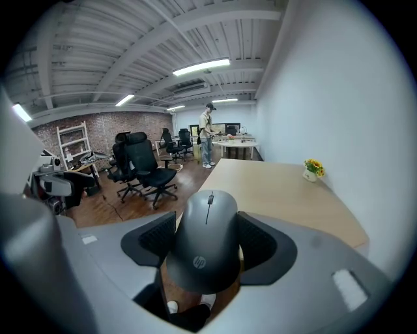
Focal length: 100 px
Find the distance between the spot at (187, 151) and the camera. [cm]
480 centimeters.
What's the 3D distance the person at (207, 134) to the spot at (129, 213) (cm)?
248 centimeters.
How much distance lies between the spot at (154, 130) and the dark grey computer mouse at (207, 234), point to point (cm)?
717 centimeters.
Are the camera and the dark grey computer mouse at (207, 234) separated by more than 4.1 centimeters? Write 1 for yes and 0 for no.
1
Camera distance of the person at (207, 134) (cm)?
260 centimeters.
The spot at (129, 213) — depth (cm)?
126 centimeters.
